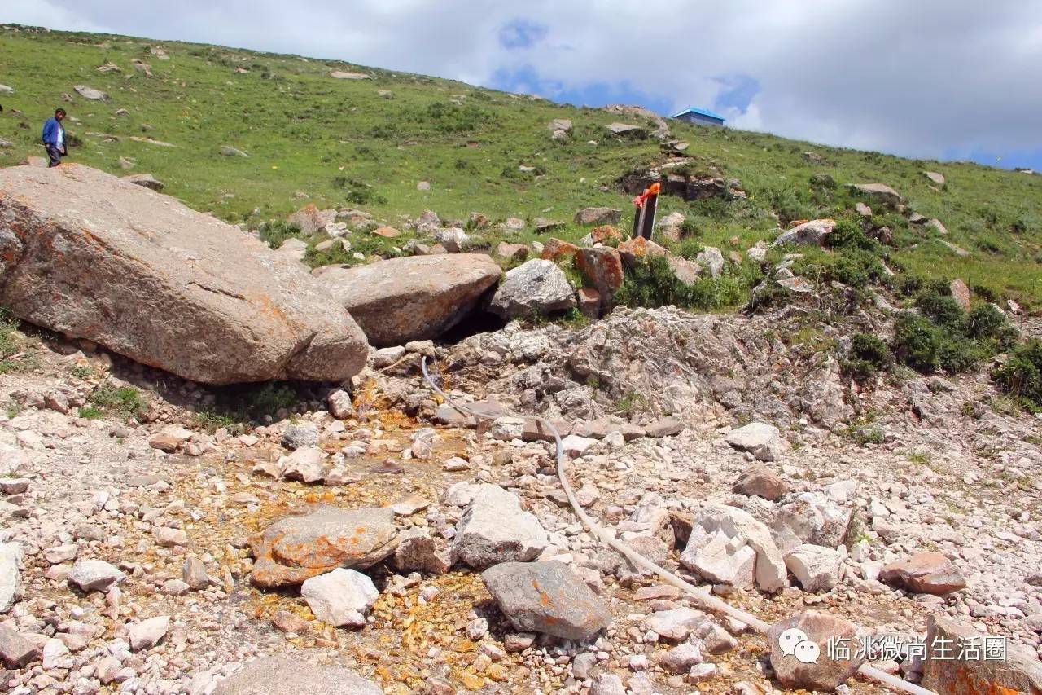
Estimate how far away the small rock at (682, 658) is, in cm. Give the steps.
Endpoints: (663, 666), (699, 645)
True span ~ 27.8 cm
Span in the image = sqrt((699 - 663)**2 + (666 - 645)**2) = 42 px
Focal length ~ 670 px
Depth = focal length * true span / span in the image = 670 * 27.8 / 42 = 443.5 cm
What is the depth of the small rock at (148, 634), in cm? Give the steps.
Endpoints: (128, 641), (170, 626)
True span ~ 28.0 cm
Span in the image = sqrt((170 - 128)**2 + (641 - 626)**2) = 45 px
Depth = focal length * true span / span in the image = 670 * 28.0 / 45 = 416.9 cm
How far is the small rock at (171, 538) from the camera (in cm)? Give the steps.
Endpoints: (154, 535), (188, 538)
True span ~ 27.0 cm
Span in the image = sqrt((188 - 154)**2 + (538 - 535)**2) = 34 px
Depth = focal length * true span / span in the image = 670 * 27.0 / 34 = 532.1 cm
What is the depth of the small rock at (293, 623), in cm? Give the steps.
Endpoints: (272, 617), (309, 628)
True span ~ 26.5 cm
Span in the image = sqrt((309 - 272)**2 + (628 - 617)**2) = 39 px
Depth = focal length * true span / span in the image = 670 * 26.5 / 39 = 455.3 cm
